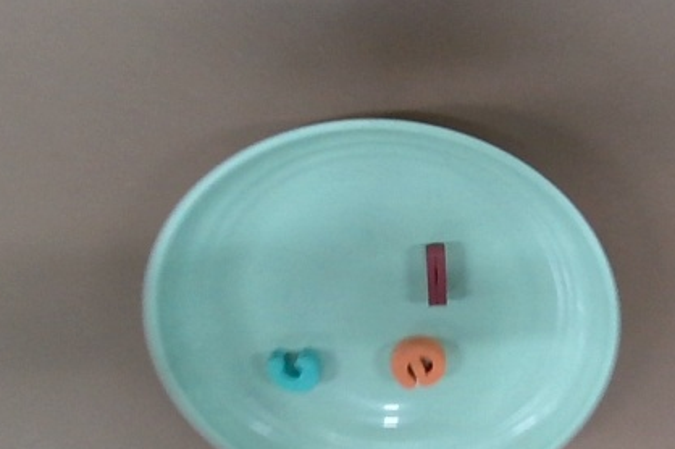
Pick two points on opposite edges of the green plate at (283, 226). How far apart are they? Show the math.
True span ~ 19.3 cm
Edge pixels: (144, 314), (619, 314)
Span in the image = 619 - 144 = 475 px
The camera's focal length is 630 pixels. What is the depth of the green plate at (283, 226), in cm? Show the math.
Distance from the camera = focal length * true span / span in the image = 630 * 19.3 / 475 = 25.6 cm
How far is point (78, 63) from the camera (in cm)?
22.7
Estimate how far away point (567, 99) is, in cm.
23.4
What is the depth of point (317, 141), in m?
0.224
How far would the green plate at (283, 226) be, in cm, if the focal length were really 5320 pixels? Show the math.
Distance from the camera = focal length * true span / span in the image = 5320 * 19.3 / 475 = 216.2 cm
